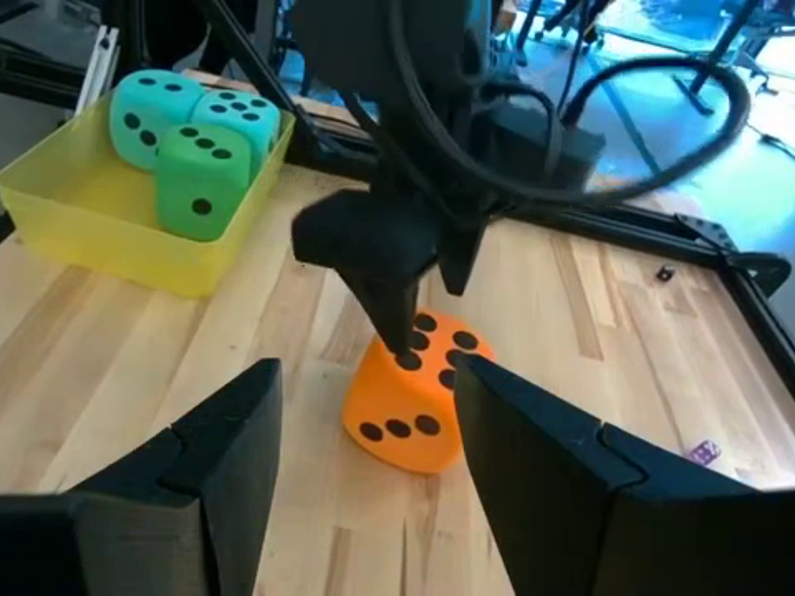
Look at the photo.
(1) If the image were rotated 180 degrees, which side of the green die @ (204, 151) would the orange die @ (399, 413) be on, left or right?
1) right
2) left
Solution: 2
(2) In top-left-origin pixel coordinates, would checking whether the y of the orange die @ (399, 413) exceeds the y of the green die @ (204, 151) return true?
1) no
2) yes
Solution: 2
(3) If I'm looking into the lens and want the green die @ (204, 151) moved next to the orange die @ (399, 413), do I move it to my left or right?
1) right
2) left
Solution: 2
